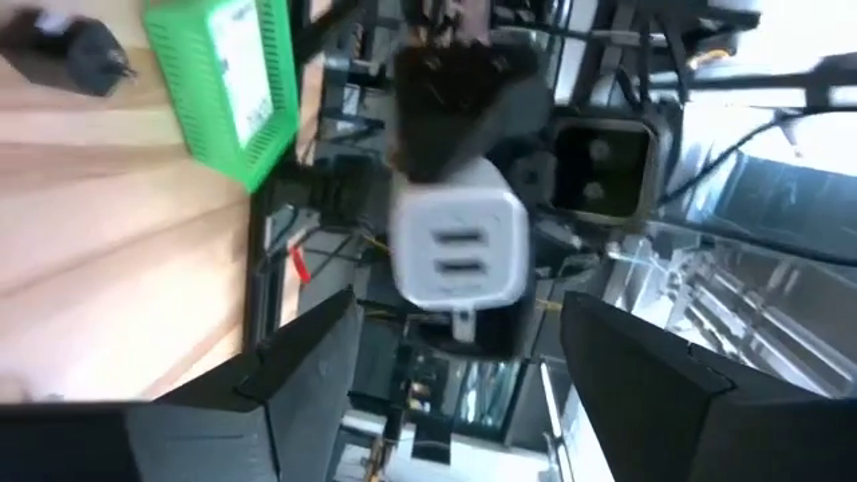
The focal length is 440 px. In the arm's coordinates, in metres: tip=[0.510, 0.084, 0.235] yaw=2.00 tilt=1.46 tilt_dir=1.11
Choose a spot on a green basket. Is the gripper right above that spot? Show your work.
Green basket: at (260, 118)
Going straight down, the gripper lands: left of the image
Gap right in the image ≈ 0.186 m
Gap up in the image ≈ -0.237 m
Image right, in the arm's axes = (cos(yaw), sin(yaw)) = (cos(2.00), sin(2.00)) = (-0.416, 0.909)
Image up, in the arm's axes = (-sin(yaw), cos(yaw)) = (-0.909, -0.416)
Move = gap right × image right + gap up × image up = 0.186 × (-0.416, 0.909) + (-0.237) × (-0.909, -0.416) = (0.138, 0.268) m
Goal = tip + move = (0.510, 0.084) + (0.138, 0.268) = (0.648, 0.352) m
Length of the move = √(0.138² + 0.268²) = 0.301 m
Lined up (within 0.02 m)? 0.301 ≥ 0.02, so no
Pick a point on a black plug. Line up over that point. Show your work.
Black plug: at (63, 51)
Going straight down, the gripper lands: left of the image
Gap right in the image ≈ 0.100 m
Gap up in the image ≈ -0.060 m
Image right, in the arm's axes = (cos(yaw), sin(yaw)) = (cos(2.00), sin(2.00)) = (-0.416, 0.909)
Image up, in the arm's axes = (-sin(yaw), cos(yaw)) = (-0.909, -0.416)
Move = gap right × image right + gap up × image up = 0.100 × (-0.416, 0.909) + (-0.060) × (-0.909, -0.416) = (0.013, 0.116) m
Goal = tip + move = (0.510, 0.084) + (0.013, 0.116) = (0.523, 0.200) m
Length of the move = √(0.013² + 0.116²) = 0.117 m
Already lined up (within 0.02 m)? 0.117 ≥ 0.02, so no
